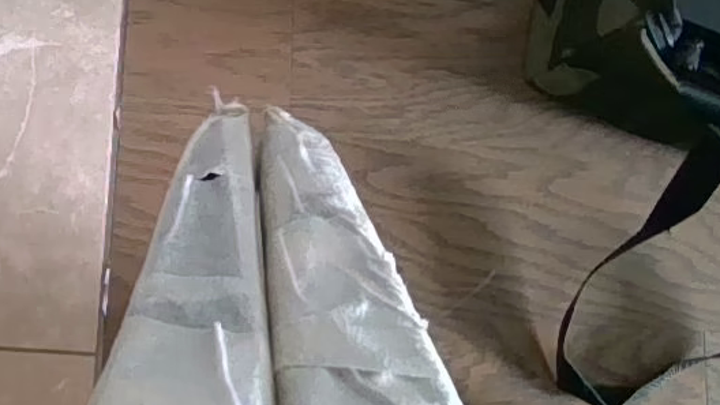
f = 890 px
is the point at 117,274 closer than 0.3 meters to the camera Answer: no
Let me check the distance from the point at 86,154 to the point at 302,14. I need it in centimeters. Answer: around 20.0 centimeters
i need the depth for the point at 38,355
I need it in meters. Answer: around 0.603 meters
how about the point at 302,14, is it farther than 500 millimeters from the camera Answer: yes
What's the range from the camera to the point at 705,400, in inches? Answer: around 27.8 inches
